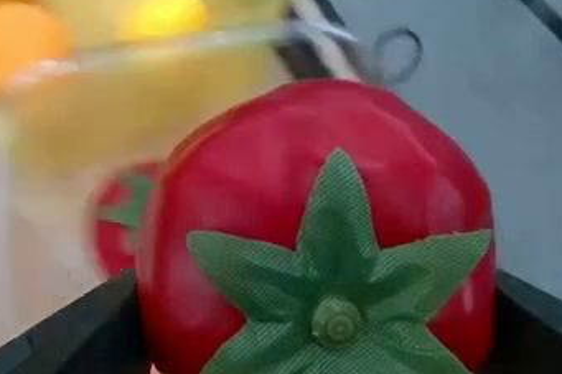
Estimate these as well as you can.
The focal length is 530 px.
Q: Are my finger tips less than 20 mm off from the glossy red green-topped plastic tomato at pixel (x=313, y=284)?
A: No
